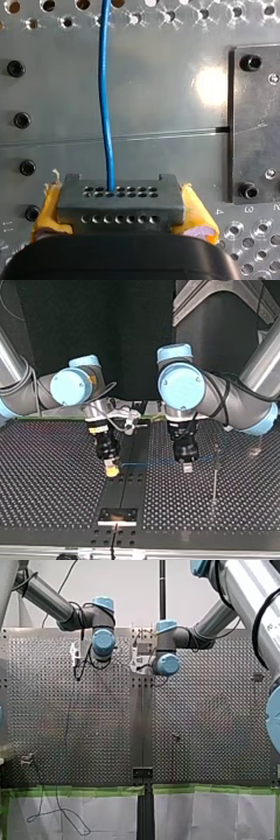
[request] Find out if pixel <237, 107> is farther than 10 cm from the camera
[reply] yes
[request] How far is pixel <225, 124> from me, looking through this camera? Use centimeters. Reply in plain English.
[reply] It's about 22.9 cm away.
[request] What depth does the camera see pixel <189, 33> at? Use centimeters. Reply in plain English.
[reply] It's 21.5 cm away.
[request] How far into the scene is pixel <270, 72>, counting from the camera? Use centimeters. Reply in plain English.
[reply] Estimated at 22.2 cm.
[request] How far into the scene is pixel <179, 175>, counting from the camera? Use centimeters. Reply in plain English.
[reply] The depth is 23.1 cm.
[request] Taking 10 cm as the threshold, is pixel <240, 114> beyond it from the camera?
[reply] yes
